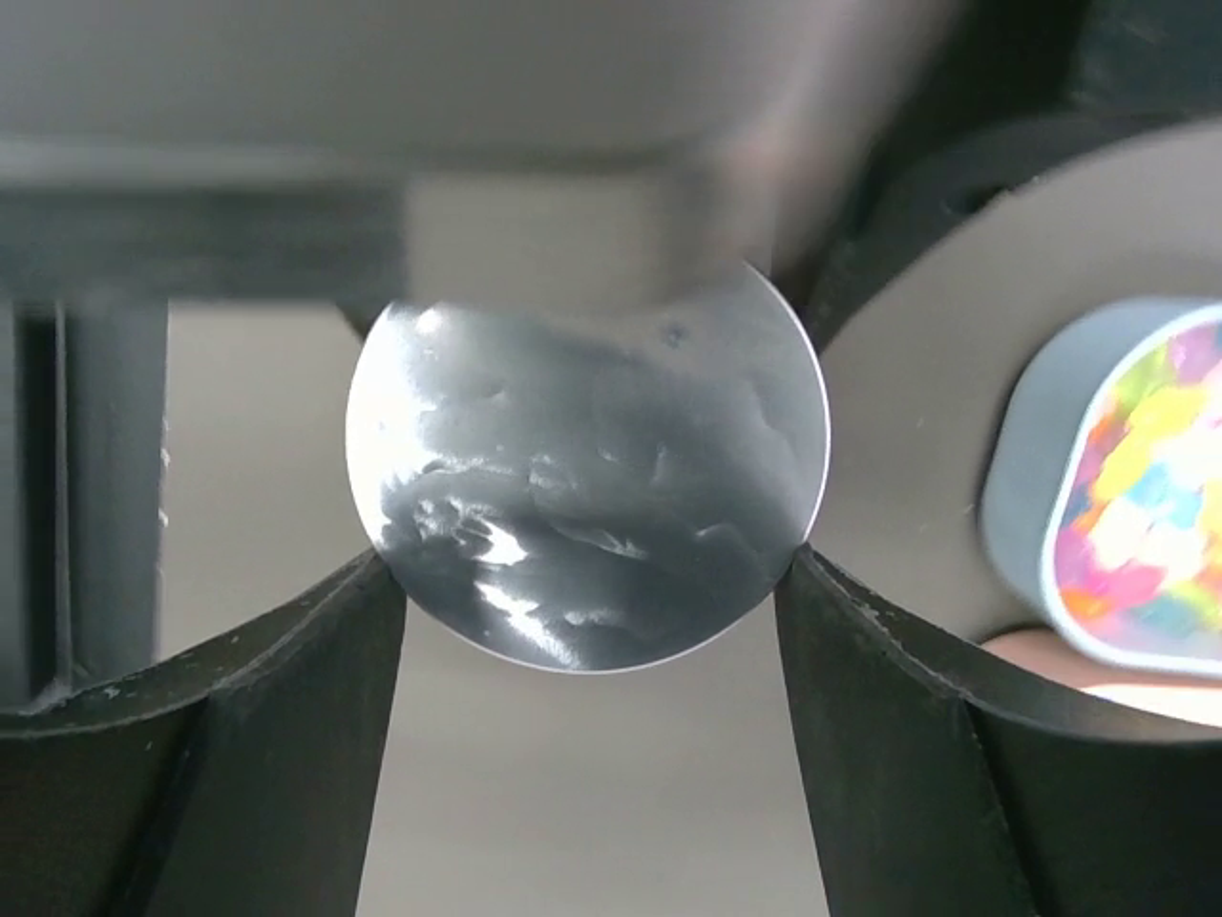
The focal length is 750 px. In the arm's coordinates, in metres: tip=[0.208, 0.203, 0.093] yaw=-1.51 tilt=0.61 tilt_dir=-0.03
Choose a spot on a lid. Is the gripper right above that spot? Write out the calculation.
Lid: at (590, 488)
Where the gripper would land: (592, 566)
Gap right in the picture ≈ -0.001 m
Gap up in the picture ≈ 0.021 m
Picture right, in the arm's axes = (cos(yaw), sin(yaw)) = (cos(-1.51), sin(-1.51)) = (0.061, -0.998)
Picture up, in the arm's axes = (-sin(yaw), cos(yaw)) = (0.998, 0.061)
Move = gap right × picture right + gap up × picture up = -0.001 × (0.061, -0.998) + 0.021 × (0.998, 0.061) = (0.021, 0.002) m
Goal = tip + move = (0.208, 0.203) + (0.021, 0.002) = (0.229, 0.205) m
Distance to move = √(0.021² + 0.002²) = 0.021 m
Lined up (within 0.02 m)? 0.021 ≥ 0.02, so no
